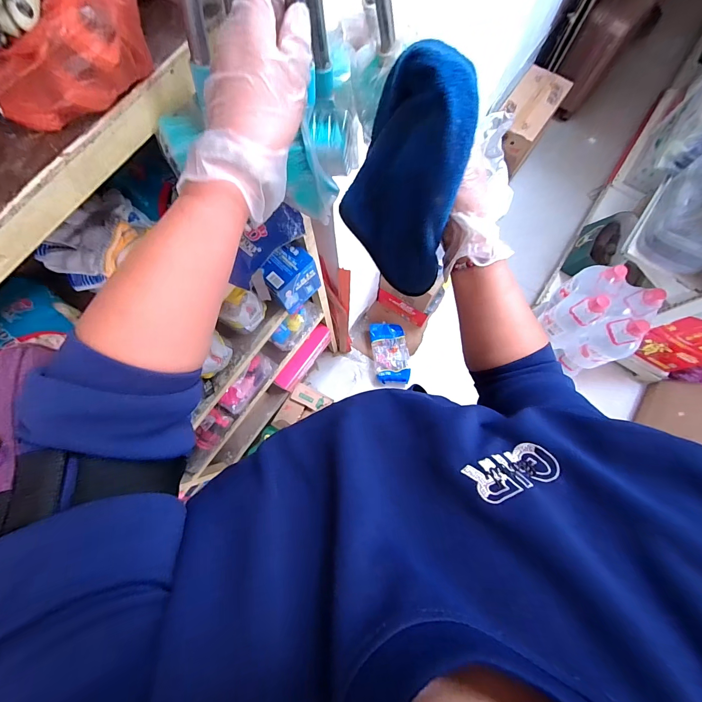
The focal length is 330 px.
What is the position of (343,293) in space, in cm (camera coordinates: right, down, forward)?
(-2.8, -20.6, 118.2)

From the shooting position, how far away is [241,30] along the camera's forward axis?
8.17 inches

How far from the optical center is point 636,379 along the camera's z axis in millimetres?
1802

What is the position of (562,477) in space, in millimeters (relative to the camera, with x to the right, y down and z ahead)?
(117, 70, 182)

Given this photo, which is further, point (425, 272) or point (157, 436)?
point (425, 272)

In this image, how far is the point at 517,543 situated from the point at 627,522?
5.2 centimetres

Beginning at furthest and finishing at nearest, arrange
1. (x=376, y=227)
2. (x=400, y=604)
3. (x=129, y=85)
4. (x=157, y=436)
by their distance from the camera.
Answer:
(x=376, y=227), (x=129, y=85), (x=157, y=436), (x=400, y=604)

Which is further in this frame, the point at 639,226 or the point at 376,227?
the point at 639,226

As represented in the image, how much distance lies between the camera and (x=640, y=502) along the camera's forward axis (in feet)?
0.524

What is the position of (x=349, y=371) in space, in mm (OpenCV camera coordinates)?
(-7, 116, 1862)

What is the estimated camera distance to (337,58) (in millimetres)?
384

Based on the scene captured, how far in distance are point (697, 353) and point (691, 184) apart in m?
0.780

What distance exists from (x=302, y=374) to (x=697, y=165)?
165.9 cm

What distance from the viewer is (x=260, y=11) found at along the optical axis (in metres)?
0.210

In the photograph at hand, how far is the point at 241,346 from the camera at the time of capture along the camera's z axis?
2.812 feet

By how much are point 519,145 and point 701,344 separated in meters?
1.258

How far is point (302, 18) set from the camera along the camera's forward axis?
23.1 centimetres

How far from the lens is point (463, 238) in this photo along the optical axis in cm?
32.4

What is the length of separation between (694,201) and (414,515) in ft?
5.186

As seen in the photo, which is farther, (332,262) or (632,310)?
(632,310)

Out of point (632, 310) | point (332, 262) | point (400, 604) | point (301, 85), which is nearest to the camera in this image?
point (400, 604)

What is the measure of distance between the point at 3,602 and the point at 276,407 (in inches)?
55.09

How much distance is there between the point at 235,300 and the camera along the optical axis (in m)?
0.710
